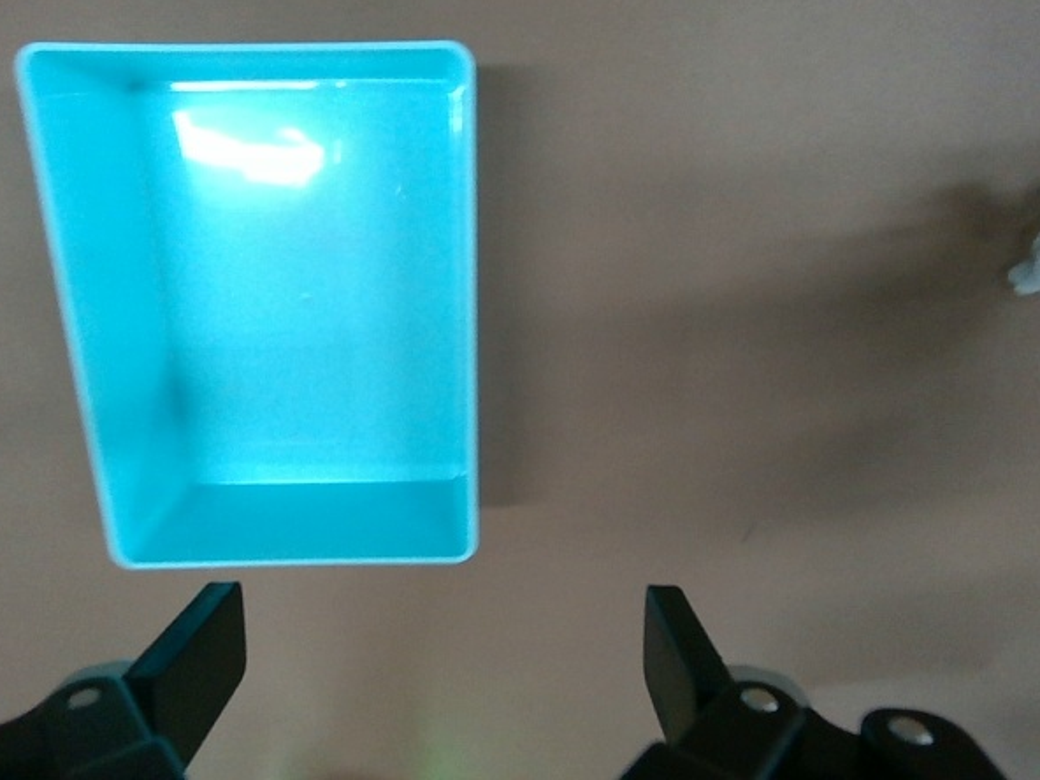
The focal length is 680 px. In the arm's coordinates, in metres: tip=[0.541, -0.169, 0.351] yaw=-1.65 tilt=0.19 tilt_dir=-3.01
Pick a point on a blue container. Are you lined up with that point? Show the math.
Blue container: at (260, 204)
Where the gripper would land: (451, 319)
Gap right in the image: about -0.131 m
Gap up in the image: about 0.088 m
Image right, in the arm's axes = (cos(yaw), sin(yaw)) = (cos(-1.65), sin(-1.65)) = (-0.079, -0.997)
Image up, in the arm's axes = (-sin(yaw), cos(yaw)) = (0.997, -0.079)
Move = gap right * image right + gap up * image up = -0.131 * (-0.079, -0.997) + 0.088 * (0.997, -0.079) = (0.098, 0.124) m
New position = tip + move = (0.541, -0.169) + (0.098, 0.124) = (0.639, -0.045) m
Length of the move = sqrt(0.098^2 + 0.124^2) = 0.158 m
Lined up (within 0.02 m)? 0.158 >= 0.02, so no
